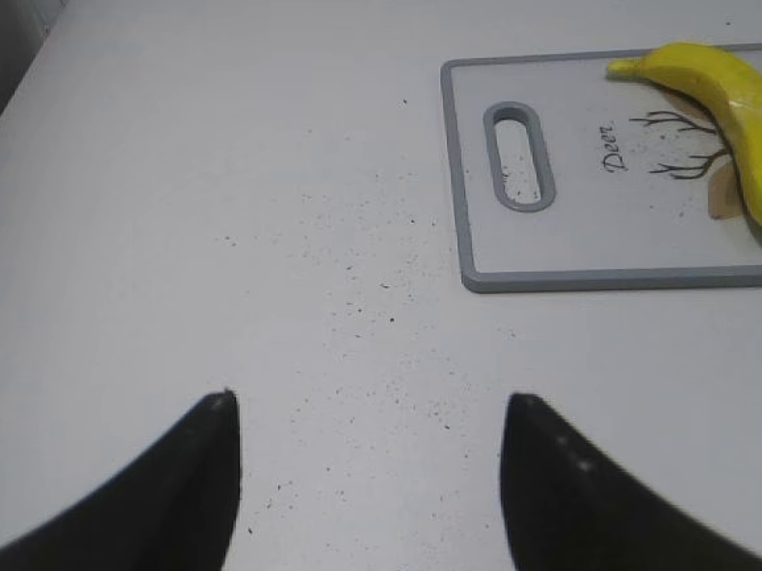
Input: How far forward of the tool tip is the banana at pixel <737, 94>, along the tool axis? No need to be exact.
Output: Roughly 0.35 meters ahead of the tips.
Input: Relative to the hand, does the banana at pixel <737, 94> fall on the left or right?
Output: From what I can see, right.
